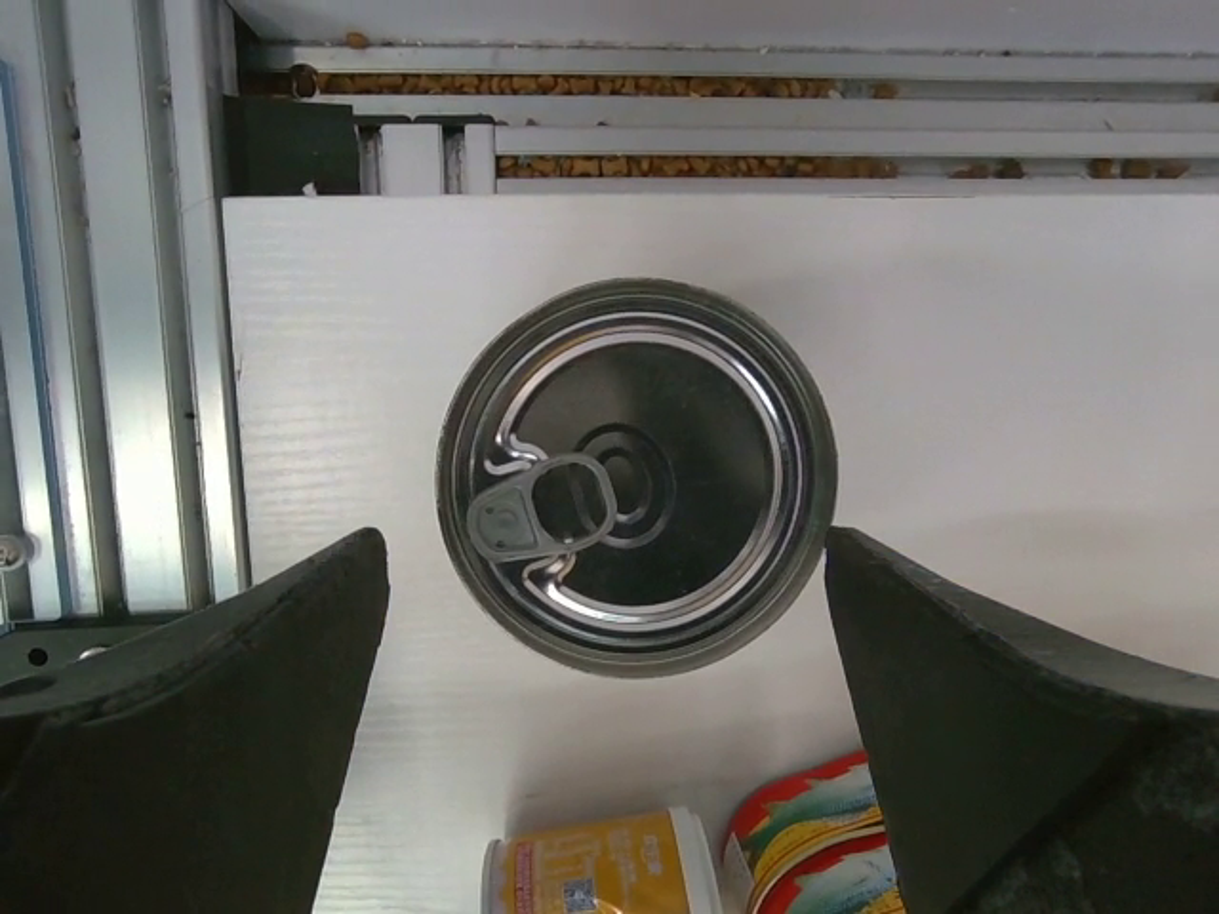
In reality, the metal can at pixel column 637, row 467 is 3.4 inches wide.
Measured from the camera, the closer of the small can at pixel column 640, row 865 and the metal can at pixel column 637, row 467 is the metal can.
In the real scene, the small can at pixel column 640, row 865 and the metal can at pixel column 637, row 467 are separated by 5.9 inches, point to point.
